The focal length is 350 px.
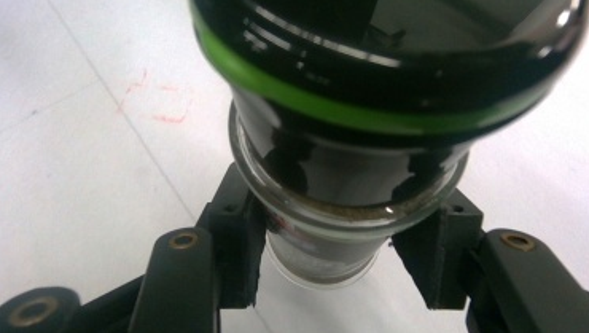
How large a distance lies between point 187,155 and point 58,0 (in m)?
0.18

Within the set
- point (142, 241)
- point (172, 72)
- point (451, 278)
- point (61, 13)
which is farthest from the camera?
point (61, 13)

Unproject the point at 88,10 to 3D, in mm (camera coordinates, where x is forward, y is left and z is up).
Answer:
(249, 150, 114)

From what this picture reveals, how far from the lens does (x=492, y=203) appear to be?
0.542 feet

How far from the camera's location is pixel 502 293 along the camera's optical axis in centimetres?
5.7

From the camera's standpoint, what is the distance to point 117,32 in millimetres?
236

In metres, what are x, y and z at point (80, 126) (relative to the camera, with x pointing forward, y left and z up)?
(0.198, 0.123, 0.023)

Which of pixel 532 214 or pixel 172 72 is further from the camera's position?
pixel 172 72

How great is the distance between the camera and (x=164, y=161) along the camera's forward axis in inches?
7.27

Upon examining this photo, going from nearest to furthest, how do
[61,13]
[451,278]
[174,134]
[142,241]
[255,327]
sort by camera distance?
[451,278] → [255,327] → [142,241] → [174,134] → [61,13]

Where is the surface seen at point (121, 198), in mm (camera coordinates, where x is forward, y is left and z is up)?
(175, 88, -16)

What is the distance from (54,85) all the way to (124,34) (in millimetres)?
56

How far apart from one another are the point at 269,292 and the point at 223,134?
8.8 centimetres

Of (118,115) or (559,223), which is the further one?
(118,115)

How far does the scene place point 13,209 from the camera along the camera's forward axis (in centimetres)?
17.5

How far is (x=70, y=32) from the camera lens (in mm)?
238

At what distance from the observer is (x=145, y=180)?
17.9 cm

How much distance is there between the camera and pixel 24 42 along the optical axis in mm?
235

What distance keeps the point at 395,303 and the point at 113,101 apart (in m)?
0.19

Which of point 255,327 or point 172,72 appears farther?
point 172,72

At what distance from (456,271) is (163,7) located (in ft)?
0.84

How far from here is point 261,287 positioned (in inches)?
5.95
